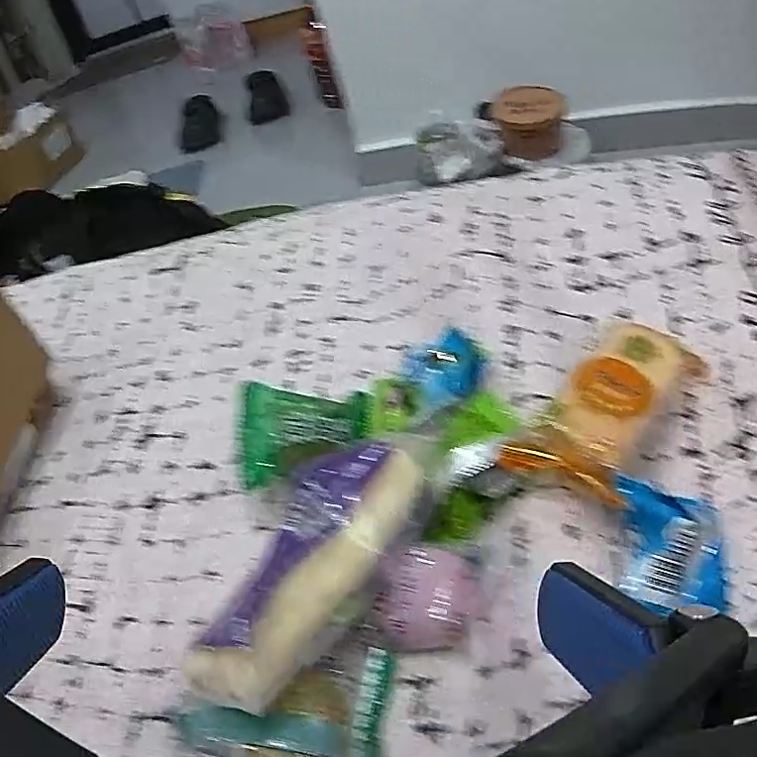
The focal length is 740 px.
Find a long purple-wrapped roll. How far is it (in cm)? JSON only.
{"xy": [329, 568], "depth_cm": 25.3}
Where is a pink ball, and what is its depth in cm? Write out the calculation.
Location: (428, 597)
Edges: (376, 592), (481, 606)
Size in the image = sqrt((481 - 376)**2 + (606 - 592)**2) = 106 px
Actual size ~ 3.9 cm
Depth = focal length * actual size / size in the image = 740 * 3.9 / 106 = 27.2 cm
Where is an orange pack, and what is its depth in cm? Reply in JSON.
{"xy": [616, 409], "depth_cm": 25.6}
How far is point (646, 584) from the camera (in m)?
0.21
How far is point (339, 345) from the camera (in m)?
0.39
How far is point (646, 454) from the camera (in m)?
0.28
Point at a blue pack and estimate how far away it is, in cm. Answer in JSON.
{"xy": [671, 558], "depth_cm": 21.6}
